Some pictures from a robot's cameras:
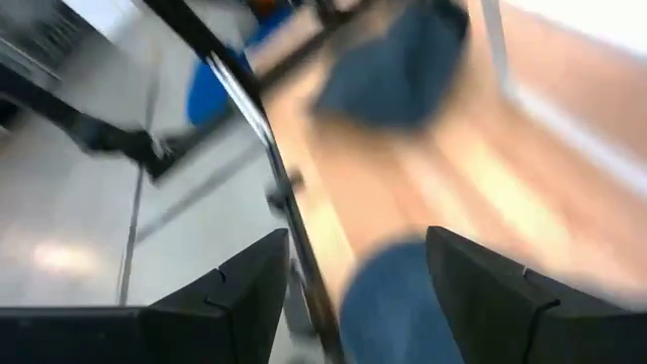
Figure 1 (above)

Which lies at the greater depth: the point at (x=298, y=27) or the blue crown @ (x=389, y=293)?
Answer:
the point at (x=298, y=27)
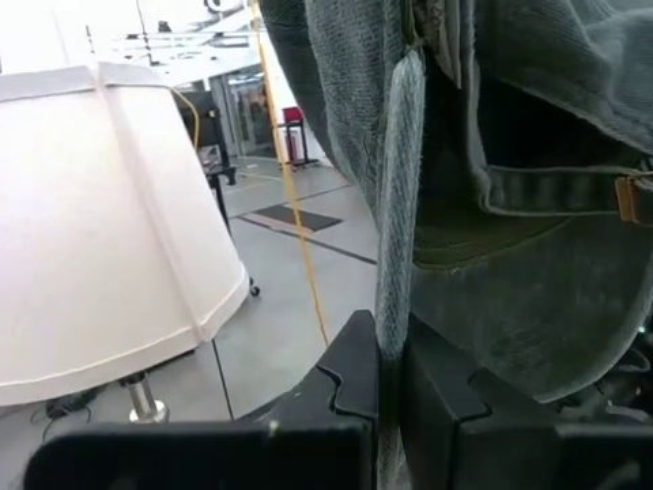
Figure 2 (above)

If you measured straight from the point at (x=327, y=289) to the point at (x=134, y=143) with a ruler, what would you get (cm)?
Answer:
about 307.9 centimeters
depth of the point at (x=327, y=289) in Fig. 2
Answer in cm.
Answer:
about 335.8 centimeters
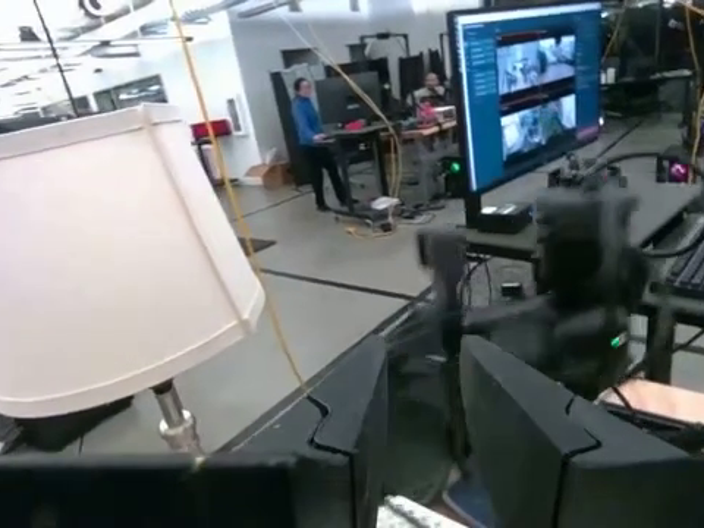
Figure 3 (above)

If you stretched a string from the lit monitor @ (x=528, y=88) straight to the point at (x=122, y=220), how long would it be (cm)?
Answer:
about 115.2 centimeters
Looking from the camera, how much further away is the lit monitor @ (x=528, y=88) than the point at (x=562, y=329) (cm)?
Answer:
about 91.4 centimeters
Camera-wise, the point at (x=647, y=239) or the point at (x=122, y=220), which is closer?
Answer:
the point at (x=122, y=220)
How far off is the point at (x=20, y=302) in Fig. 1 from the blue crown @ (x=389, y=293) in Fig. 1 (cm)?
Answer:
about 357.5 centimeters
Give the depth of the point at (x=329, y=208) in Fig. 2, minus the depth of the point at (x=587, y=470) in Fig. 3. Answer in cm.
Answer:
530.3 centimeters
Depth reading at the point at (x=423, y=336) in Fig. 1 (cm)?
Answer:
about 26.3 centimeters
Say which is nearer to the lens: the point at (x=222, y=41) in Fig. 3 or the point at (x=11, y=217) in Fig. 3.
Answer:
the point at (x=11, y=217) in Fig. 3
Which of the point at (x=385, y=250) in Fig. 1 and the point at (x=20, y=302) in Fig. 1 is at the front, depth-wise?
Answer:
the point at (x=385, y=250) in Fig. 1
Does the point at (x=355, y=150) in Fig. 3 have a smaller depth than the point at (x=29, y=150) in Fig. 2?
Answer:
no
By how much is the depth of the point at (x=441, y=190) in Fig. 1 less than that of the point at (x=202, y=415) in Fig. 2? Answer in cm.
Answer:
180.4 centimeters
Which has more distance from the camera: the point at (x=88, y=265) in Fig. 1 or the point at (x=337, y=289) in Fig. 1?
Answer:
the point at (x=88, y=265) in Fig. 1
